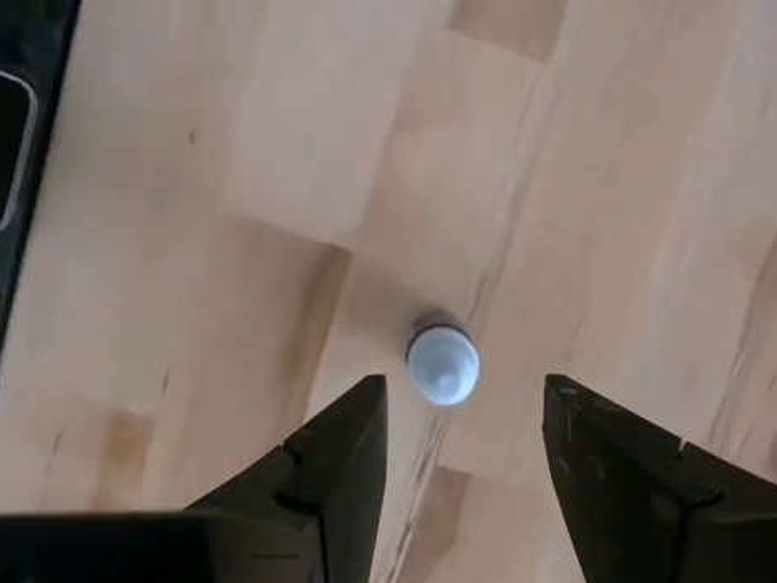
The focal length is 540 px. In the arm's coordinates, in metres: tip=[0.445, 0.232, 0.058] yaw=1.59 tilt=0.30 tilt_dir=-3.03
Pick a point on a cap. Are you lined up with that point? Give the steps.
Cap: at (444, 362)
Where the gripper would land: (465, 374)
Gap right in the picture ≈ -0.005 m
Gap up in the picture ≈ 0.003 m
Picture right, in the arm's axes = (cos(yaw), sin(yaw)) = (cos(1.59), sin(1.59)) = (-0.019, 1.000)
Picture up, in the arm's axes = (-sin(yaw), cos(yaw)) = (-1.000, -0.019)
Move = gap right × picture right + gap up × picture up = -0.005 × (-0.019, 1.000) + 0.003 × (-1.000, -0.019) = (-0.003, -0.005) m
Goal = tip + move = (0.445, 0.232) + (-0.003, -0.005) = (0.442, 0.227) m
Distance to move = √((-0.003)² + (-0.005)²) = 0.006 m
Lined up (within 0.02 m)? 0.006 < 0.02, so yes
